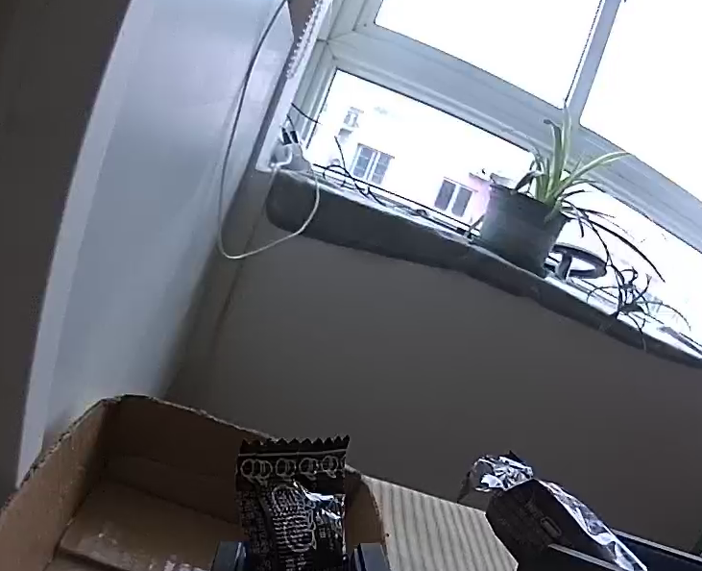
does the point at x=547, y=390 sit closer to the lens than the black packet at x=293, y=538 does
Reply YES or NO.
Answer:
NO
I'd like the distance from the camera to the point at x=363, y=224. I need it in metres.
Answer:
0.850 metres
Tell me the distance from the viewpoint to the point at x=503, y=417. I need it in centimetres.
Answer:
91.6 centimetres
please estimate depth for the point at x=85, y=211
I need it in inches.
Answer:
8.3 inches
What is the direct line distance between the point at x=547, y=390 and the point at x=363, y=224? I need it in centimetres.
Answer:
39.7 centimetres
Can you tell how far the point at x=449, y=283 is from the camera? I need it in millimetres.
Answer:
873 millimetres
